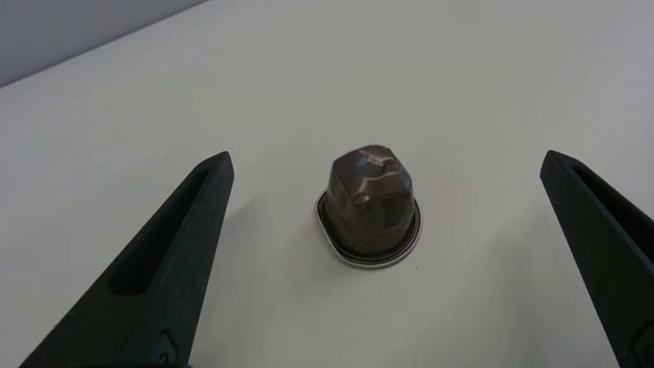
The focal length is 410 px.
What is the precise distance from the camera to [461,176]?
0.158 m

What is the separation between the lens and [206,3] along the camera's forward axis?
9.50 inches

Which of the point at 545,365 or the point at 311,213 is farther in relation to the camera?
the point at 311,213

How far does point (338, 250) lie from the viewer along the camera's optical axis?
140 millimetres

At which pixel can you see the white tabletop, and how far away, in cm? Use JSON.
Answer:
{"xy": [457, 76], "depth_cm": 19.1}

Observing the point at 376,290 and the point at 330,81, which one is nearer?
the point at 376,290

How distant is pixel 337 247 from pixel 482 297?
0.051 meters

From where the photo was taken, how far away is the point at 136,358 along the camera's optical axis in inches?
2.61

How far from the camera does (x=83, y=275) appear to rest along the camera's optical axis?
5.75 inches

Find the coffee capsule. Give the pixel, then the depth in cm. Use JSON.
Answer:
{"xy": [368, 206], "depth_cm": 11.5}

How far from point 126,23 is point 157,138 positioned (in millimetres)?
84

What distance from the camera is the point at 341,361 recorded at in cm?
12.4

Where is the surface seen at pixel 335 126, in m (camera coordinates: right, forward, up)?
(0.004, 0.179, 0.025)

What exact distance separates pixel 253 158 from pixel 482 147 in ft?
0.311

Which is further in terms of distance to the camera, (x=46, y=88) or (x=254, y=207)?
(x=46, y=88)

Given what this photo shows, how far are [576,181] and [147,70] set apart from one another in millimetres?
195

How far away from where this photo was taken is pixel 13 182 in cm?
17.1

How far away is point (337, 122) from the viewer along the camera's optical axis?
18.0cm

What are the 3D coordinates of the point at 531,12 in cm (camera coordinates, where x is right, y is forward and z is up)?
(11.5, 21.9, 9.6)
